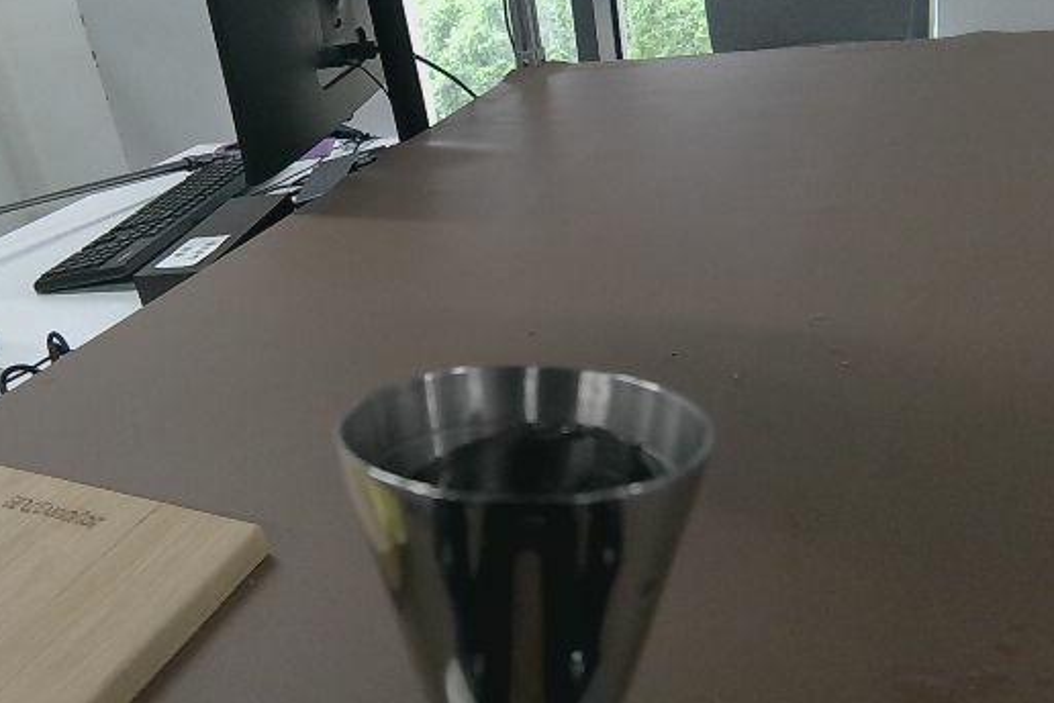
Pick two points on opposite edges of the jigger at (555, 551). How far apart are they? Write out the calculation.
Real size ≈ 3.6 cm
Endpoints: (368, 551), (677, 551)
Apparent size = 677 - 368 = 309 px
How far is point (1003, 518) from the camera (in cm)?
38.3
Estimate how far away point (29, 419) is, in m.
0.621
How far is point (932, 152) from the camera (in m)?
0.777
